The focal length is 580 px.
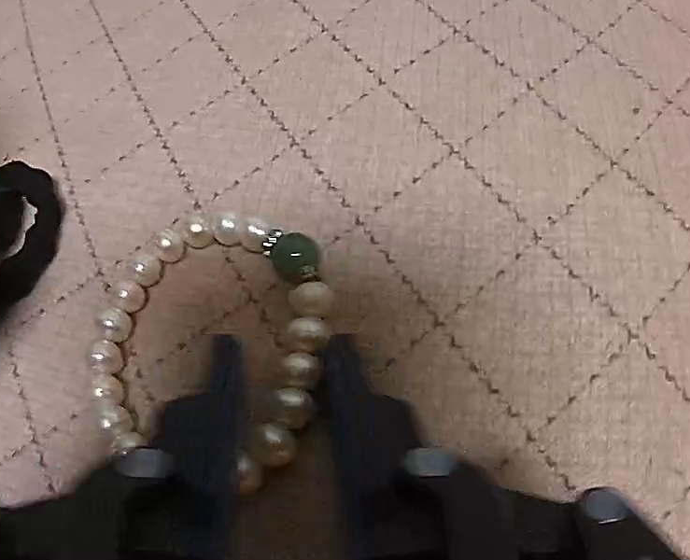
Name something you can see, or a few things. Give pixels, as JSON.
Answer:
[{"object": "pearl bracelet", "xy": [118, 305]}]

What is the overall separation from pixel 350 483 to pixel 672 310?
9.0cm

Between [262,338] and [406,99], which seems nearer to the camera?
[262,338]

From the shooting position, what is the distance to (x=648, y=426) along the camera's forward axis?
11.1 centimetres

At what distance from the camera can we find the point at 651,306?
0.405 ft

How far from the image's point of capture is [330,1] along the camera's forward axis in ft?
0.628

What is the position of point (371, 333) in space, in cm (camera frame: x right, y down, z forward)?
(0.6, 1.2, 13.2)

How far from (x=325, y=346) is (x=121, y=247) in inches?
2.70

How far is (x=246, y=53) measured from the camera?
0.602 ft

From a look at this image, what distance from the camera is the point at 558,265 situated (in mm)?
133

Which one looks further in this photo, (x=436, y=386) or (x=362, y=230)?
(x=362, y=230)

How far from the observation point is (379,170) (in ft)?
0.503

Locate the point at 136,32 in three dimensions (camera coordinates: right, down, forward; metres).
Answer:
(-0.082, -0.097, 0.200)

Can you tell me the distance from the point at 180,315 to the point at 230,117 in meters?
0.067

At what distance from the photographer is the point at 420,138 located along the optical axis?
0.156 metres

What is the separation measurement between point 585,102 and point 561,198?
1.45 inches

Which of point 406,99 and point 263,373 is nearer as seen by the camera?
point 263,373

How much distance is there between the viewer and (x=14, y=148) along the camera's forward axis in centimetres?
17.9
